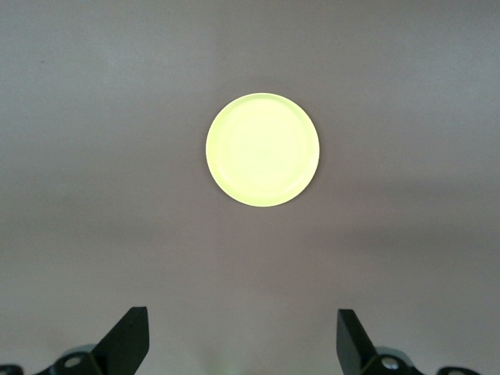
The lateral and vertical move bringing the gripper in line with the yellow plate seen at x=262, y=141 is 0.01 meters right and 0.11 meters up.
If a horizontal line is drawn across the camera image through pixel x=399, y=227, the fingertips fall below it.
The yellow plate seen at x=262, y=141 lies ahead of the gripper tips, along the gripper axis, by 0.38 meters.
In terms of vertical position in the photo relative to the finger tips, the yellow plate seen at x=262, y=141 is further up.
